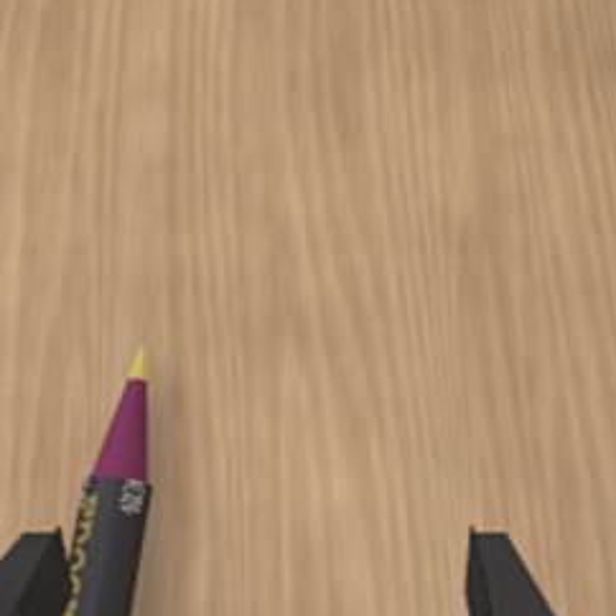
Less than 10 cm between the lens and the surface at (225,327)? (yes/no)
No.

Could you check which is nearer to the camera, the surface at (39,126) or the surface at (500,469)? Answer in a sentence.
The surface at (500,469) is closest.

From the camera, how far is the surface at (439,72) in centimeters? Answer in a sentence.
It's about 28 cm away.

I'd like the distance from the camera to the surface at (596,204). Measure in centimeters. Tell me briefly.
Maybe 26 cm.

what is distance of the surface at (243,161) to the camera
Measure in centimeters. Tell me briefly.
About 27 cm from the camera.

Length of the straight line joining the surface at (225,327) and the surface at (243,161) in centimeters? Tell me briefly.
~6 cm

